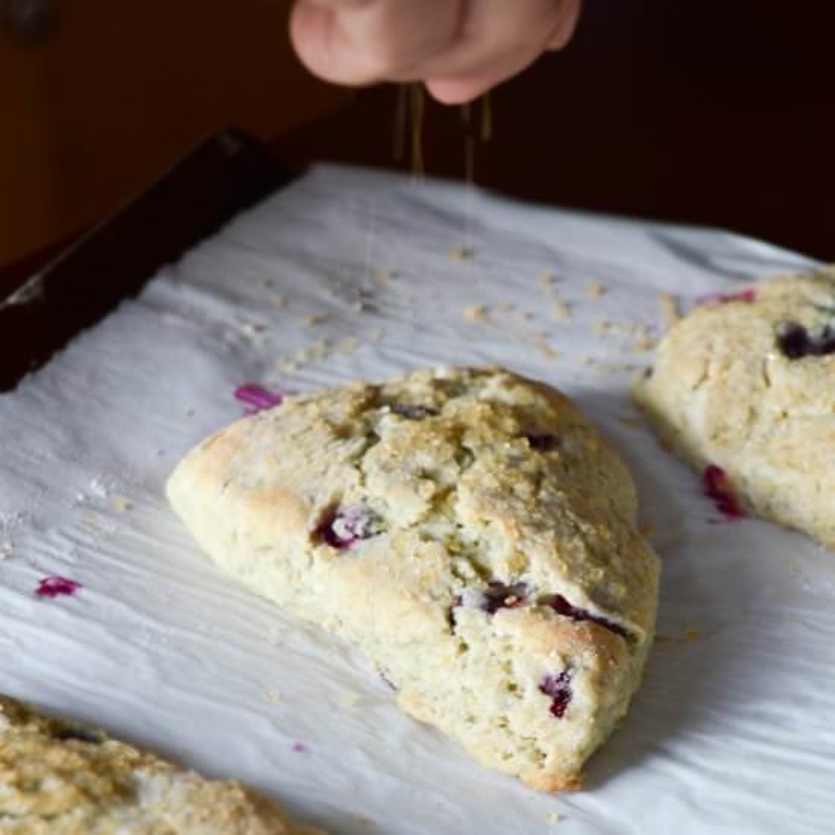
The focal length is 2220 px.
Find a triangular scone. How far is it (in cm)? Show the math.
Pixel: (447, 550)
Endpoints: (237, 422), (638, 673)
Size in the image = √((638 − 237)² + (673 − 422)²) = 473 px
True size ≈ 9.3 cm
Distance = focal length × true size ÷ size in the image = 2220 × 9.3 ÷ 473 = 43.6 cm
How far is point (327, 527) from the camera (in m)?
0.44
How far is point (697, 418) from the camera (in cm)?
49.7
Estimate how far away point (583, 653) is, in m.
0.41
